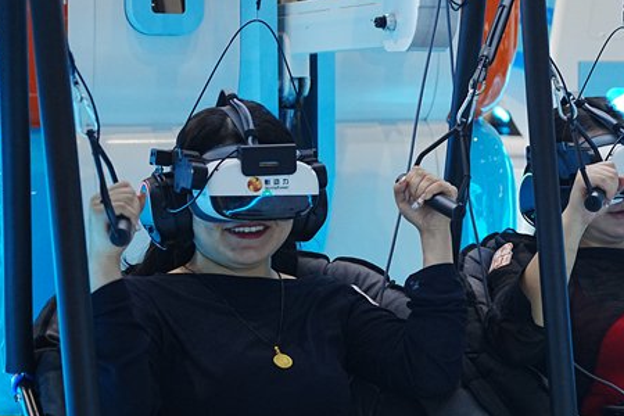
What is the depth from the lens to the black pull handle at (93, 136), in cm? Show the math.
Edges: (69, 48), (120, 247)
Physical size parallel to the image plane ≈ 29.2 cm
Size in pixels = √((120 − 69)² + (247 − 48)²) = 205 px
Focal length ≈ 1450 px
Distance = focal length × physical size / size in pixels = 1450 × 29.2 / 205 = 206.5 cm
